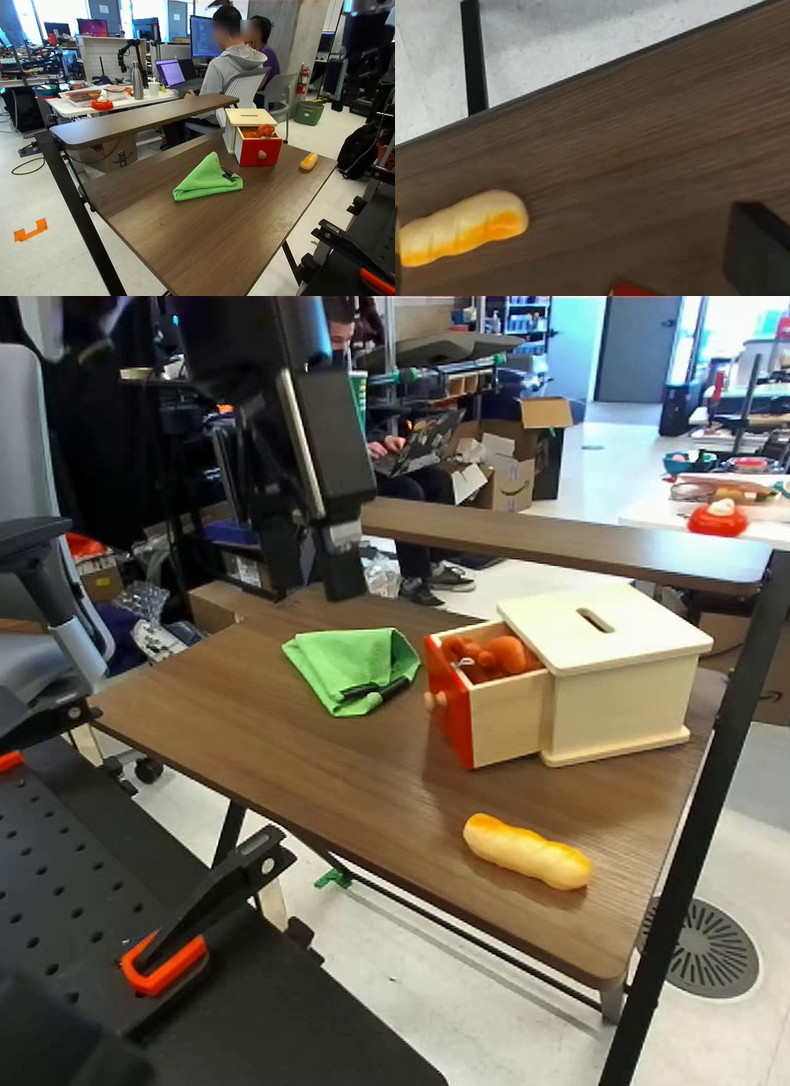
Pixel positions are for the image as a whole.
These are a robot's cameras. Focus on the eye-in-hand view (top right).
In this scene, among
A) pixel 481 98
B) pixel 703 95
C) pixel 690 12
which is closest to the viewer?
pixel 703 95

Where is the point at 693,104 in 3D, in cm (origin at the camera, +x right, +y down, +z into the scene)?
(5.9, -2.6, 38.5)

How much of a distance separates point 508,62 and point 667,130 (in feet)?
2.597

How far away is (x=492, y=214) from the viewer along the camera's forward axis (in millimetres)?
402

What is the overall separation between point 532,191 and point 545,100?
65mm

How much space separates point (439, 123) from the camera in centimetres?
116.7

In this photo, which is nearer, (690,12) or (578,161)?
(578,161)

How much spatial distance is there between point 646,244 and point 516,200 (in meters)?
0.091

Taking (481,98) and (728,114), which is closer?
(728,114)

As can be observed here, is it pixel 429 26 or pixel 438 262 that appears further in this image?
pixel 429 26

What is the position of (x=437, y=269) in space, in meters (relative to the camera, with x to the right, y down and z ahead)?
(-0.115, 0.091, 0.437)

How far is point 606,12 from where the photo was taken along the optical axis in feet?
3.636

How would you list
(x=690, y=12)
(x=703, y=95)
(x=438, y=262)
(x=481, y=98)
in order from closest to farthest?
1. (x=703, y=95)
2. (x=438, y=262)
3. (x=481, y=98)
4. (x=690, y=12)

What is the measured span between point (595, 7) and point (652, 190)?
0.757m

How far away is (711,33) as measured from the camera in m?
0.372

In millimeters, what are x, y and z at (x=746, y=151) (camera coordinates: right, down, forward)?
(90, 2, 392)

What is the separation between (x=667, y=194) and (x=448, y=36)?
810mm

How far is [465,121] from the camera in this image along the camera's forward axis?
399mm

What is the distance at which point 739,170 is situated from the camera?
1.300 ft

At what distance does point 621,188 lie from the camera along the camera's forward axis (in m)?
0.405

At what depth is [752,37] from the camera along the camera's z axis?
0.371m

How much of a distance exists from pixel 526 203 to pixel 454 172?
0.177 feet

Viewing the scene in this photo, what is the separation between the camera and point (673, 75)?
0.381 m
